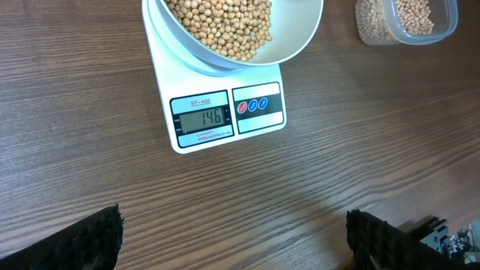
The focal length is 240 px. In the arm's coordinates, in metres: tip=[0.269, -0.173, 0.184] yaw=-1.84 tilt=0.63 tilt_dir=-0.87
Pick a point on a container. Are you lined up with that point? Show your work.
Container: at (382, 31)
Spot straight below the gripper: (172, 173)
Error right in the image ≈ 0.293 m
Error up in the image ≈ 0.205 m
Image right, in the arm's axes = (cos(yaw), sin(yaw)) = (cos(-1.84), sin(-1.84)) = (-0.266, -0.964)
Image up, in the arm's axes = (-sin(yaw), cos(yaw)) = (0.964, -0.266)
Move = error right * image right + error up * image up = 0.293 * (-0.266, -0.964) + 0.205 * (0.964, -0.266) = (0.120, -0.337) m
Goal = tip + move = (0.269, -0.173) + (0.120, -0.337) = (0.389, -0.510) m
Distance to move = sqrt(0.120^2 + (-0.337)^2) = 0.358 m
Lined up (within 0.02 m)? 0.358 >= 0.02, so no
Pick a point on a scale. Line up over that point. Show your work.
Scale: at (223, 102)
Spot straight below the gripper: (172, 173)
Error right in the image ≈ 0.052 m
Error up in the image ≈ 0.082 m
Image right, in the arm's axes = (cos(yaw), sin(yaw)) = (cos(-1.84), sin(-1.84)) = (-0.266, -0.964)
Image up, in the arm's axes = (-sin(yaw), cos(yaw)) = (0.964, -0.266)
Move = error right * image right + error up * image up = 0.052 * (-0.266, -0.964) + 0.082 * (0.964, -0.266) = (0.065, -0.072) m
Goal = tip + move = (0.269, -0.173) + (0.065, -0.072) = (0.334, -0.245) m
Distance to move = sqrt(0.065^2 + (-0.072)^2) = 0.097 m
Lined up to begin with (within 0.02 m)? 0.097 >= 0.02, so no
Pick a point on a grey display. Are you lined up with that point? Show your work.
Grey display: at (204, 119)
Spot straight below the gripper: (172, 173)
Error right in the image ≈ 0.031 m
Error up in the image ≈ 0.060 m
Image right, in the arm's axes = (cos(yaw), sin(yaw)) = (cos(-1.84), sin(-1.84)) = (-0.266, -0.964)
Image up, in the arm's axes = (-sin(yaw), cos(yaw)) = (0.964, -0.266)
Move = error right * image right + error up * image up = 0.031 * (-0.266, -0.964) + 0.060 * (0.964, -0.266) = (0.050, -0.046) m
Goal = tip + move = (0.269, -0.173) + (0.050, -0.046) = (0.319, -0.219) m
Distance to move = sqrt(0.050^2 + (-0.046)^2) = 0.068 m
Lined up (within 0.02 m)? 0.068 >= 0.02, so no
